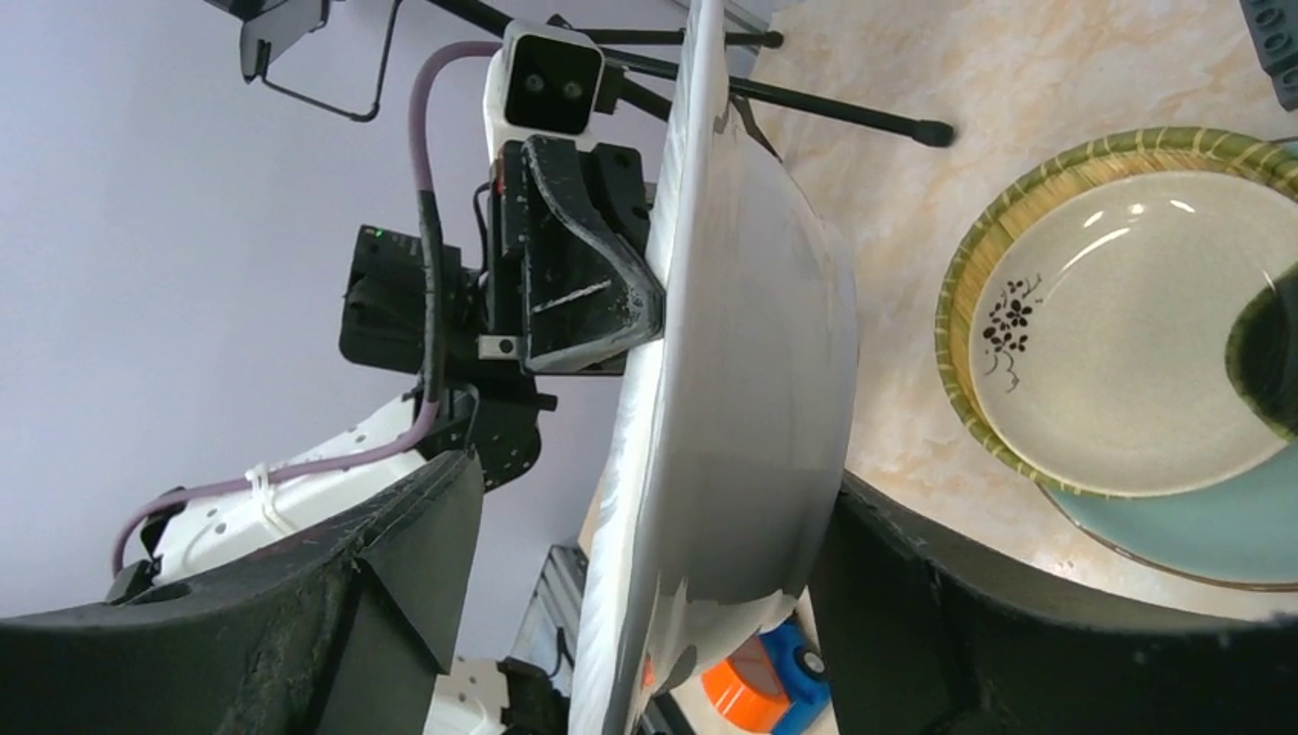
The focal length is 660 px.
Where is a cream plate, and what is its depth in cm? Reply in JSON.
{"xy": [1119, 290], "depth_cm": 32.3}
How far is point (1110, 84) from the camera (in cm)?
39.0
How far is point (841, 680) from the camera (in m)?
0.112
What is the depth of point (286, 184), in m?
0.698
